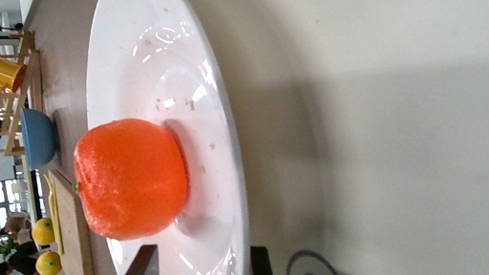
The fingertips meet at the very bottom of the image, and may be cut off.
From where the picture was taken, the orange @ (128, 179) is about 0.19 metres away.
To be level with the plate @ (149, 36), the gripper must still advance 0.06 metres.
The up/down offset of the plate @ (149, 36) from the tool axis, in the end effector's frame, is 0.11 metres up.
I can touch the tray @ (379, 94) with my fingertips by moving 0.05 metres right, 0.08 metres up and 0.05 metres back.
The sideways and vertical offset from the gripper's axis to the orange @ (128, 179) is 0.04 metres left and 0.03 metres up.
